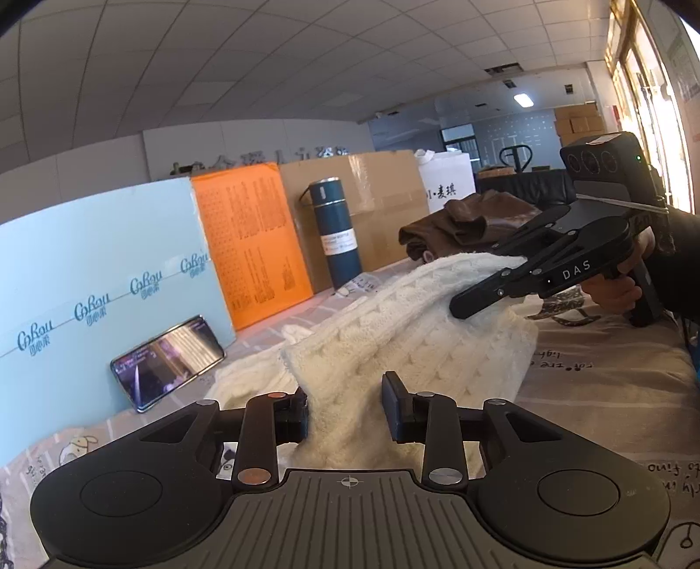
1. Depth to the spot at <297, 101>, please. (in m) Digits only.
3.94
2. For this image, determine the depth of the grey printed sheet located at <591, 372>. (in m) Digits only.
0.19
3. Work out whether the brown garment located at <468, 223> or the spot at <341, 122> is the more distant one.
spot at <341, 122>
4. Say whether the spot at <518, 168> sits closer to the lens than the spot at <147, 382> does.
No
5. Compute the depth of the spot at <204, 113> in camera coordinates. (in m) Digits only.
3.35
6. camera to the spot at <621, 350> distance pls
(in m) Digits only.
0.20
